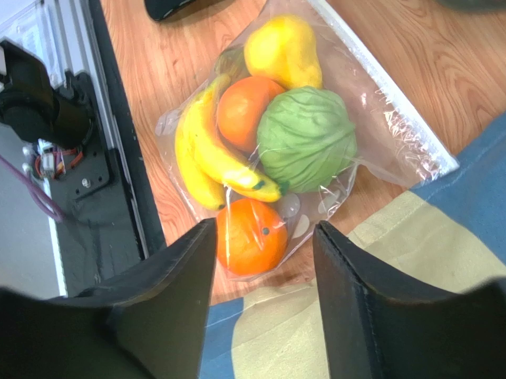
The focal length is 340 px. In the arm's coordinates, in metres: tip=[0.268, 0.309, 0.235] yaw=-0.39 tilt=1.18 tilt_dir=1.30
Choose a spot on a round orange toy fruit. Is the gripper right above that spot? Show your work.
Round orange toy fruit: at (237, 248)
Where the gripper would land: (325, 260)
Offset right in the picture ~ -0.062 m
Offset up in the picture ~ 0.006 m
Picture right, in the arm's axes = (cos(yaw), sin(yaw)) = (cos(-0.39), sin(-0.39)) = (0.925, -0.380)
Picture up, in the arm's axes = (-sin(yaw), cos(yaw)) = (0.380, 0.925)
Move = offset right * picture right + offset up * picture up = -0.062 * (0.925, -0.380) + 0.006 * (0.380, 0.925) = (-0.055, 0.029) m
Target = tip + move = (0.268, 0.309) + (-0.055, 0.029) = (0.213, 0.338) m
Distance to move = sqrt((-0.055)**2 + 0.029**2) = 0.062 m
Lined up (within 0.02 m)? 0.062 >= 0.02, so no
